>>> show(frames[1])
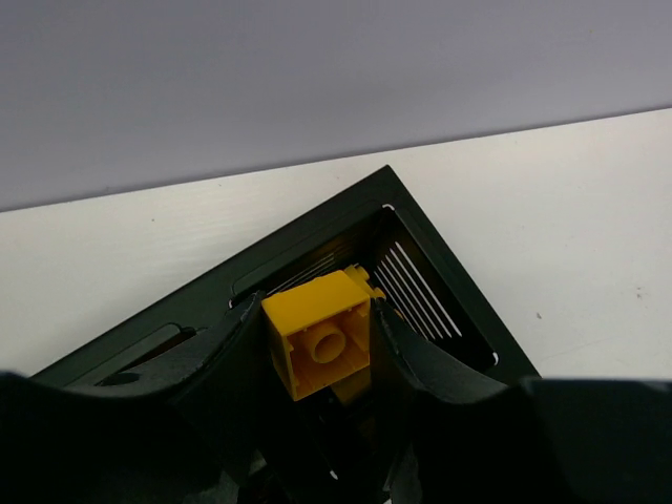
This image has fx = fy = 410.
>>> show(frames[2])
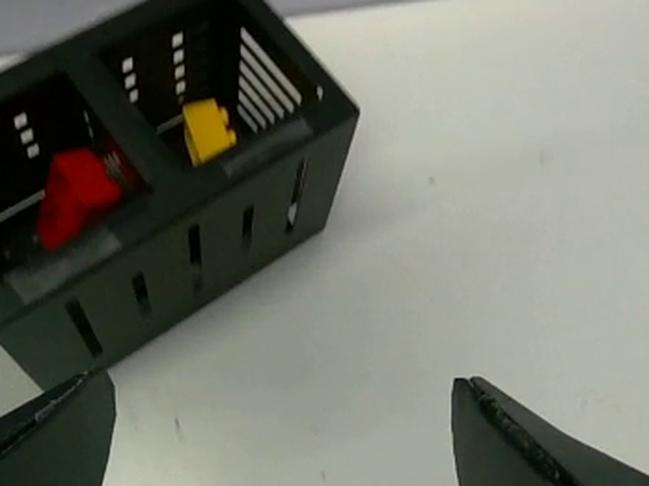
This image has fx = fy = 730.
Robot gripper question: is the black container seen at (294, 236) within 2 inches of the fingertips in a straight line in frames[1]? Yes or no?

yes

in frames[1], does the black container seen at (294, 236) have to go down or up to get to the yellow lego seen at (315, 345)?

down

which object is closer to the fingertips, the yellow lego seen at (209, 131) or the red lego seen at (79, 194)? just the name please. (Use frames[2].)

the red lego

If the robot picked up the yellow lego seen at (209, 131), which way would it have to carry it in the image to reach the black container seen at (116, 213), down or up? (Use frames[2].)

down

